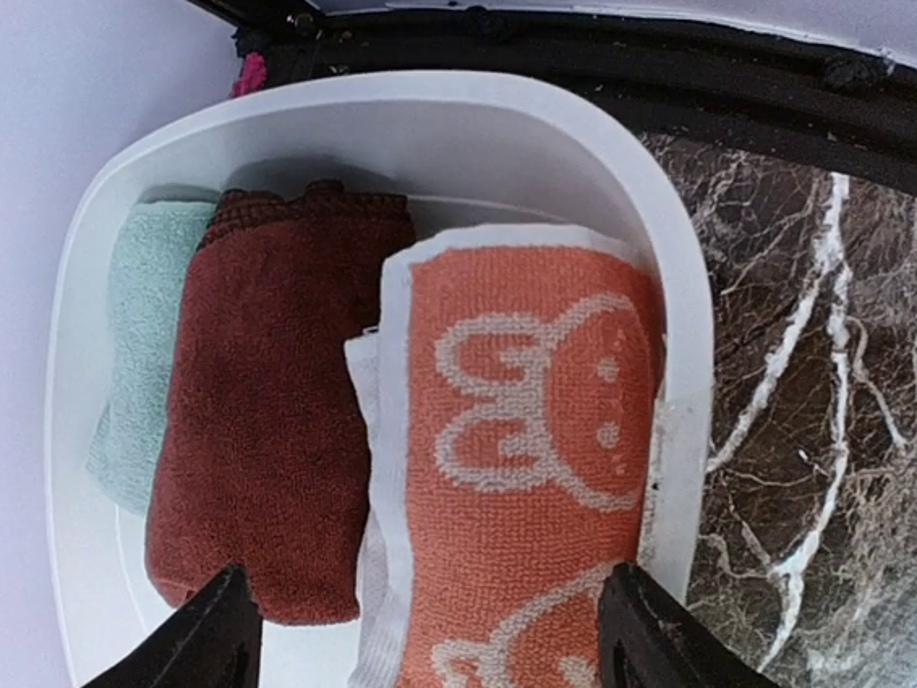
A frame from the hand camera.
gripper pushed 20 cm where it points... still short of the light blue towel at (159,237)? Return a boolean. False
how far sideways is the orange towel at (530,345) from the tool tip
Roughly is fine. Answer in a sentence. The side offset from the fingertips to the orange towel at (530,345) works out to 2 cm right.
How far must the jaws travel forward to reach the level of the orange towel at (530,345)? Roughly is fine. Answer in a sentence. For the fingertips to be even with the orange towel at (530,345), the arm must advance 4 cm.
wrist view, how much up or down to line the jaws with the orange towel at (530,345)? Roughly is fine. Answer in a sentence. The tool-frame vertical offset from the gripper line to the orange towel at (530,345) comes out to 3 cm up.
